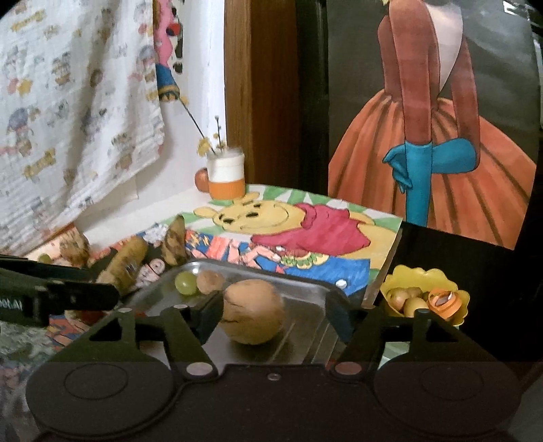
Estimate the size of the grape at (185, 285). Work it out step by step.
Actual size ≈ 2.7 cm
Endpoints: (184, 271), (187, 296)
Size in pixels = √((187 − 184)² + (296 − 271)²) = 25 px
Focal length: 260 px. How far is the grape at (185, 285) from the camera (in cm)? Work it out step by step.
Distance = focal length × actual size ÷ size in pixels = 260 × 2.7 ÷ 25 = 28.1 cm
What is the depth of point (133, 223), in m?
0.439
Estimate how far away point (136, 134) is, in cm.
43.0
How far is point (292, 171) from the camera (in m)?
0.725
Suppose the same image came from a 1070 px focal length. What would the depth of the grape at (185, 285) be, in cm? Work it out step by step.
Distance = focal length × actual size ÷ size in pixels = 1070 × 2.7 ÷ 25 = 115.6 cm
